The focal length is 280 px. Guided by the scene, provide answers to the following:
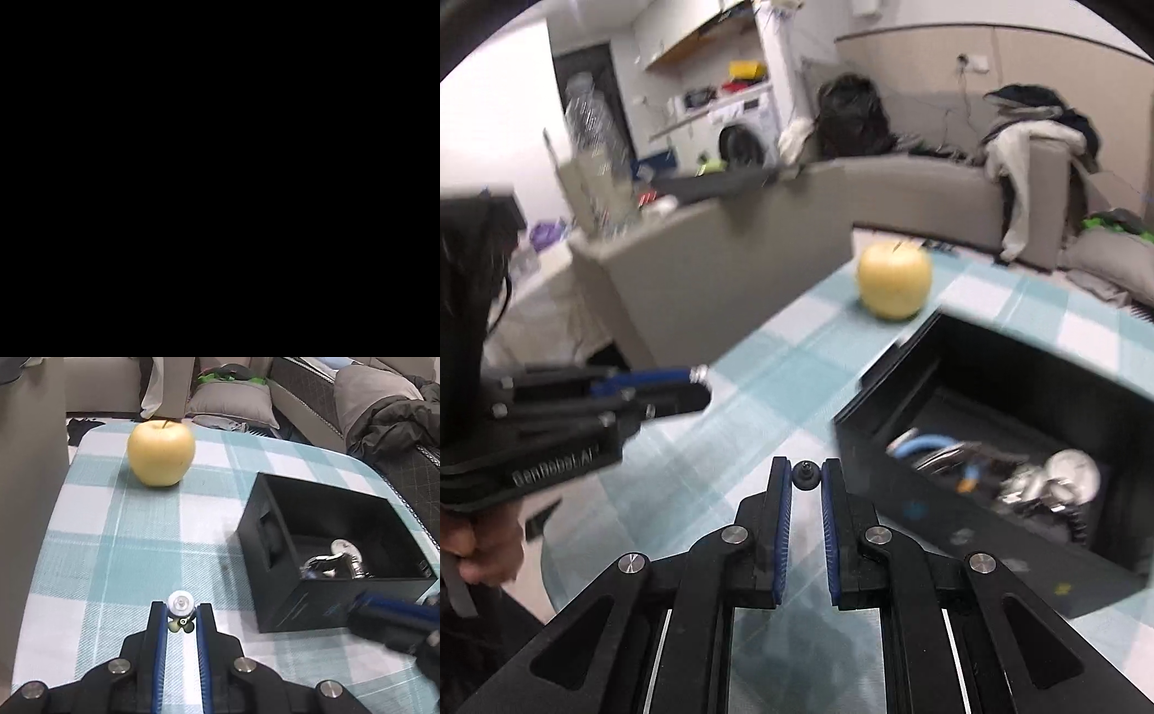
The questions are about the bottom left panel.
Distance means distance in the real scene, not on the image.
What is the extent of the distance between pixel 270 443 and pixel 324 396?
85.3 centimetres

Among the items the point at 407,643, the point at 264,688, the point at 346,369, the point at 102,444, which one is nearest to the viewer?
the point at 264,688

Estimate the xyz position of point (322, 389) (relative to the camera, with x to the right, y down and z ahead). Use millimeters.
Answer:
(486, -653, 1084)

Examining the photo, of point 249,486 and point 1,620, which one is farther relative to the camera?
point 249,486

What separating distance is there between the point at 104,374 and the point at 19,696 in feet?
4.234

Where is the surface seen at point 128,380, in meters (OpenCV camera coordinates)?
(-0.378, -0.694, 1.046)

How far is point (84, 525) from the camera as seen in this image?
24.1 cm

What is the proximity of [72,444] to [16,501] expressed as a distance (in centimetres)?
87.7

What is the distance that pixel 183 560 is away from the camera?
241mm

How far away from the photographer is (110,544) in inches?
9.16

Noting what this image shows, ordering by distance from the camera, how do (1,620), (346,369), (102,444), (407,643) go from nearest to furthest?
(407,643) < (1,620) < (102,444) < (346,369)

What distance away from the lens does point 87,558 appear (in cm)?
21.6

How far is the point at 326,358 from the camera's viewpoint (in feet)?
4.092

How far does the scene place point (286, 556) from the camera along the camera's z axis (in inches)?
7.12

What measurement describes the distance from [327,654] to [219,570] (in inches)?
4.73

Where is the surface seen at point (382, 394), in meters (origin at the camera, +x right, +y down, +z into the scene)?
(0.562, -0.467, 0.735)

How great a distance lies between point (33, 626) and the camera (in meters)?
0.160

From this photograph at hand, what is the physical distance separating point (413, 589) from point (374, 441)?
695 mm

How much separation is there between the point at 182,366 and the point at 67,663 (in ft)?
4.147

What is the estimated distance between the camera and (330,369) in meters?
1.121

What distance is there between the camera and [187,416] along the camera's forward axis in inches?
52.93

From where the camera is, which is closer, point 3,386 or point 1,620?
point 3,386
